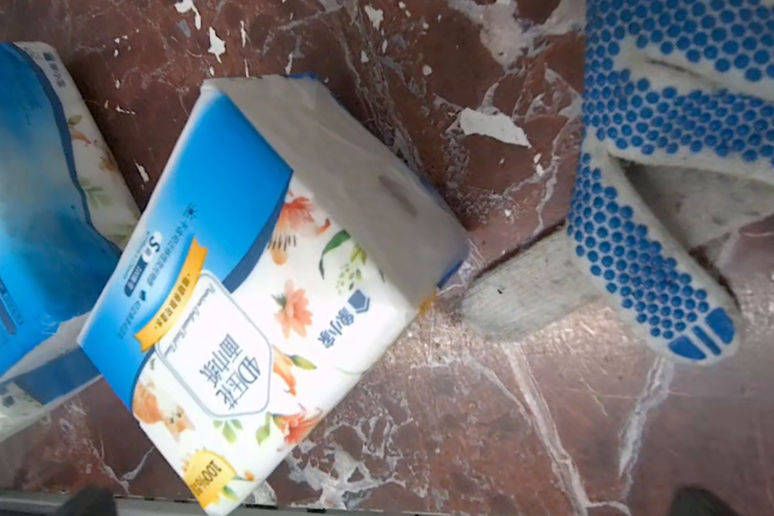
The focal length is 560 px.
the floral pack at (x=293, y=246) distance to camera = 16 cm
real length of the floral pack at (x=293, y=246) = 13 cm
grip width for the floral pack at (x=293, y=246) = 9 cm
